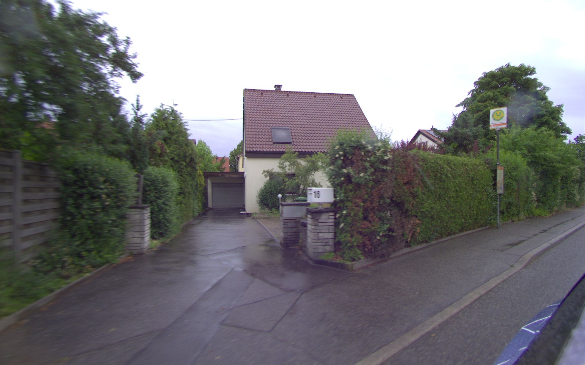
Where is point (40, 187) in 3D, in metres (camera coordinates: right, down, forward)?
(-3.80, 0.13, 4.63)

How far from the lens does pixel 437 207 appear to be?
657 centimetres

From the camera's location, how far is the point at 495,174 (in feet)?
30.4

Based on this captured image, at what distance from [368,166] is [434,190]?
7.57ft

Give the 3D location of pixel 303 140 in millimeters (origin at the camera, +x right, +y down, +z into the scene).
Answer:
(946, -2401, 19372)

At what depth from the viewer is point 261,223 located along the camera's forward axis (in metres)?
12.9

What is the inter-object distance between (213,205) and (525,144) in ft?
65.2

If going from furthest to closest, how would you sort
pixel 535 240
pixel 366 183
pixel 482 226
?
pixel 482 226 → pixel 535 240 → pixel 366 183

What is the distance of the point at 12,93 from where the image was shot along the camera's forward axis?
256 centimetres

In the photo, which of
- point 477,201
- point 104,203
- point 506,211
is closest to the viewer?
point 104,203

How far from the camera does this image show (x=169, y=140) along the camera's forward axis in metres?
13.4

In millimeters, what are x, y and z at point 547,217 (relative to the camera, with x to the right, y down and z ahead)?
(10785, 1548, 12578)

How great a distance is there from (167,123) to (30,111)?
11.3 metres

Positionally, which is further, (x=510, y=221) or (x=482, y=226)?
(x=510, y=221)

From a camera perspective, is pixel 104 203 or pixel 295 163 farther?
pixel 295 163

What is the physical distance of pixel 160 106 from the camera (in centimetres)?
1370

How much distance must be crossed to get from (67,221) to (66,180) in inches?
27.9

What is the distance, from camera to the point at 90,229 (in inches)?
217

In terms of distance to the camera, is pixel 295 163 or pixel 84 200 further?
pixel 295 163

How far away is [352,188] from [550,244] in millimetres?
5286

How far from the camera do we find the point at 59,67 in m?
2.92

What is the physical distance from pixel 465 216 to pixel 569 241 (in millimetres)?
2743

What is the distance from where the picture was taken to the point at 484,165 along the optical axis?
8764 millimetres
